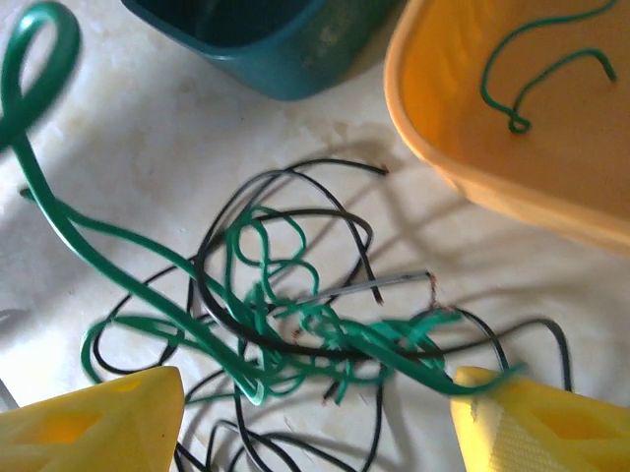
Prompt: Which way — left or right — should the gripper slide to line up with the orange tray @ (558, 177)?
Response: right

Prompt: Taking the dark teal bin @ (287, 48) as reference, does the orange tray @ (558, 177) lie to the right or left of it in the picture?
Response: right

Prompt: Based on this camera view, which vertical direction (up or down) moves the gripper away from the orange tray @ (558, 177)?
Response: down

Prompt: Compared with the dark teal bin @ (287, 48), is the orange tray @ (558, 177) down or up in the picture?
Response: down

